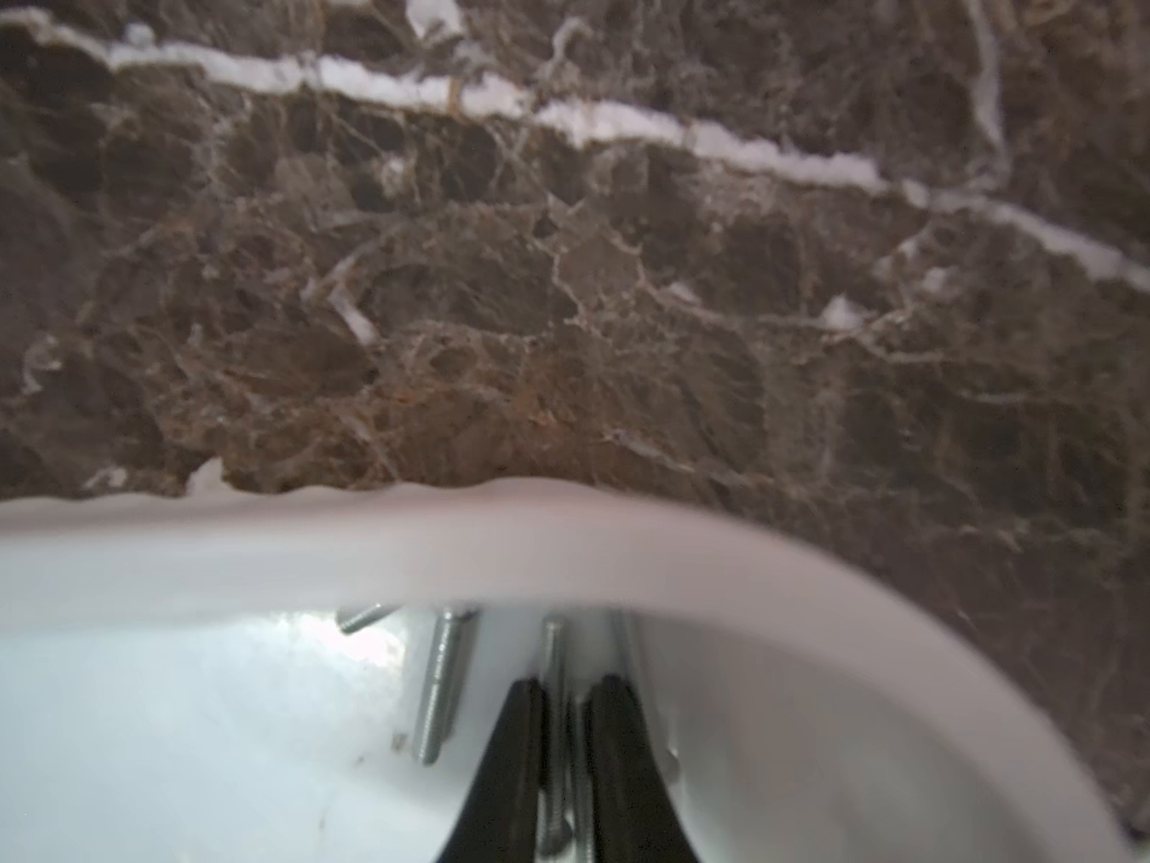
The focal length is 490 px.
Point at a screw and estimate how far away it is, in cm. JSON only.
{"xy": [442, 672], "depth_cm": 9.4}
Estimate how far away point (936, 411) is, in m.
0.097
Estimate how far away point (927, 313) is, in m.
0.095
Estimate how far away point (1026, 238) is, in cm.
9.5
